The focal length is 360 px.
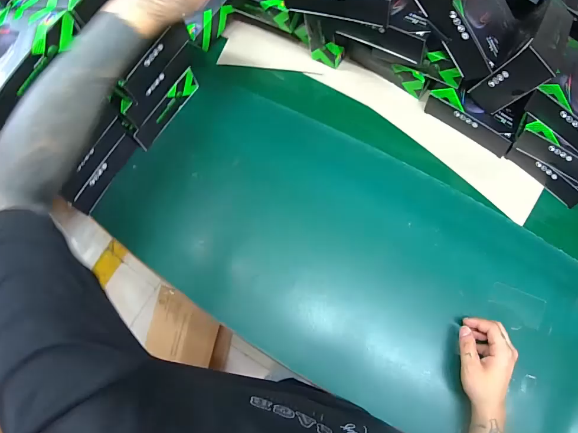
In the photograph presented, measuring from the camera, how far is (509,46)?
44.3 cm

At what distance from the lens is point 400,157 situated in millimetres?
550

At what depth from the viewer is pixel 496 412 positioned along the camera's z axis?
0.350 metres

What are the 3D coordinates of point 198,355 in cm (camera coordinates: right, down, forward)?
(-26.4, 41.7, 99.9)

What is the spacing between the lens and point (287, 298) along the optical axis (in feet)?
1.649

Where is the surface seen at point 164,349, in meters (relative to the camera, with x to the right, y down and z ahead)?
(-0.359, 0.397, 0.974)

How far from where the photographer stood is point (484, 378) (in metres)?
0.362

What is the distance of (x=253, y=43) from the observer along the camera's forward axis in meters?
0.677

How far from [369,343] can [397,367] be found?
54 mm

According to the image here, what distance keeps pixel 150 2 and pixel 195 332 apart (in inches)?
36.07

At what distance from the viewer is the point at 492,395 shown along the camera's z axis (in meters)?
0.355

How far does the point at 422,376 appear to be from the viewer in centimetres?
43.5

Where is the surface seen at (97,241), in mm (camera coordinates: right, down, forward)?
(-804, 120, 1375)

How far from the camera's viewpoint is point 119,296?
1.203m

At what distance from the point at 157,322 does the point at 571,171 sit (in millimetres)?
1084

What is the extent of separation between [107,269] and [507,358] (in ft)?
4.300
